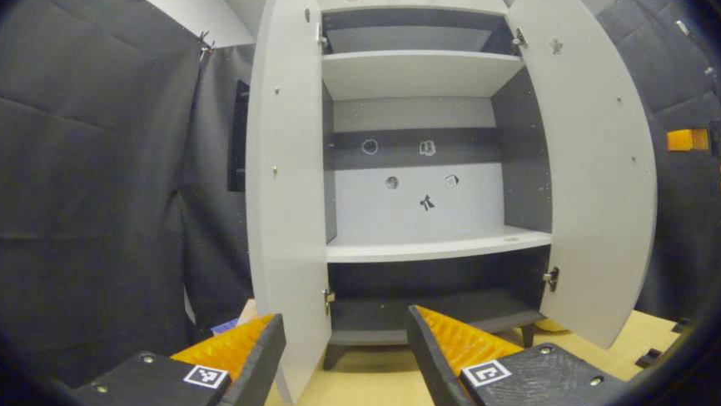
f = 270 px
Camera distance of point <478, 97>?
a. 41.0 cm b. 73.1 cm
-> b
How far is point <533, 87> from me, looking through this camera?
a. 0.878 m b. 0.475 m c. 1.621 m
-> b
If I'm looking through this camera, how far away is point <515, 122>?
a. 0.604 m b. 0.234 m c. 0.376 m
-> a
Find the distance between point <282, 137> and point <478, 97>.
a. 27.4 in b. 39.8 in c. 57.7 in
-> a
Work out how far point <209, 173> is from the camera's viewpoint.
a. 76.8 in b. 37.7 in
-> b
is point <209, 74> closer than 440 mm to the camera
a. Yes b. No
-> b
